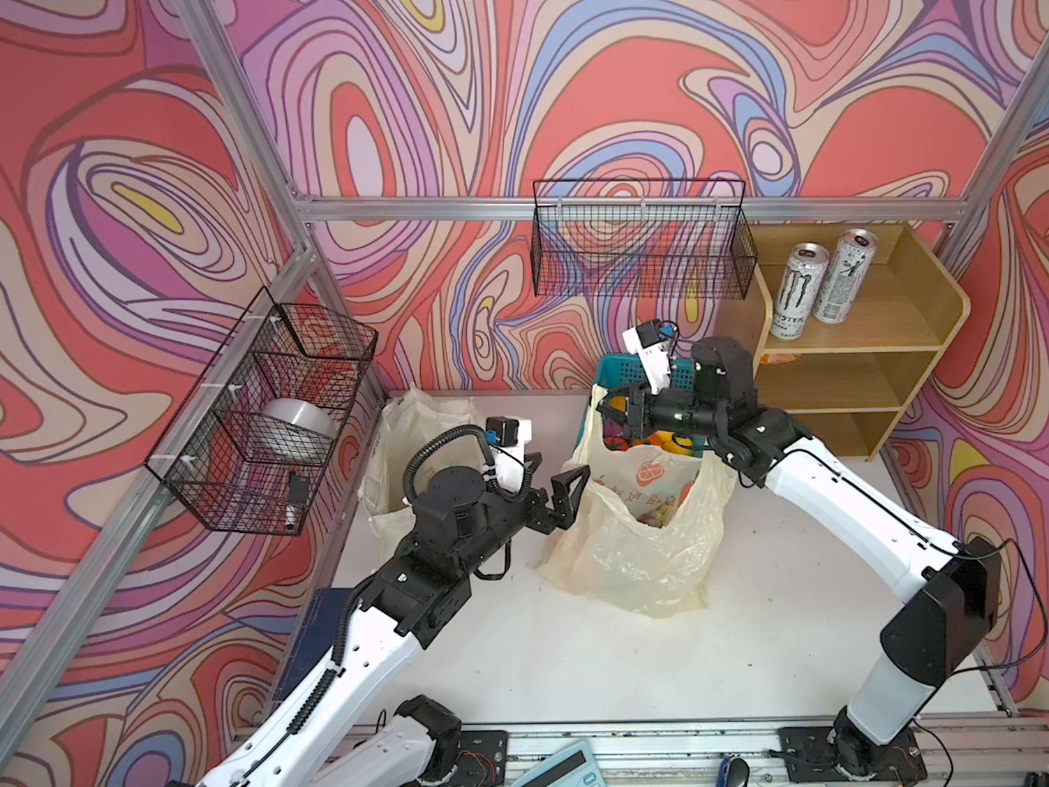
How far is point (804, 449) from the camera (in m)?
0.554
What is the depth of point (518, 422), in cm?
59.4
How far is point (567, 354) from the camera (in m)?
1.207
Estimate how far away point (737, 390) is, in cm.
58.0
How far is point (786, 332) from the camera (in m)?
0.856
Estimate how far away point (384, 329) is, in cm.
113.3
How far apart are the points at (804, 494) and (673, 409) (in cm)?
18.9
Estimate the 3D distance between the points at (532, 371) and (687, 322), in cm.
38.3
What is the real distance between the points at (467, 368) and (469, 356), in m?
0.040
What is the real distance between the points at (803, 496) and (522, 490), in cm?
30.3
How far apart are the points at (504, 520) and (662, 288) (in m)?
0.701
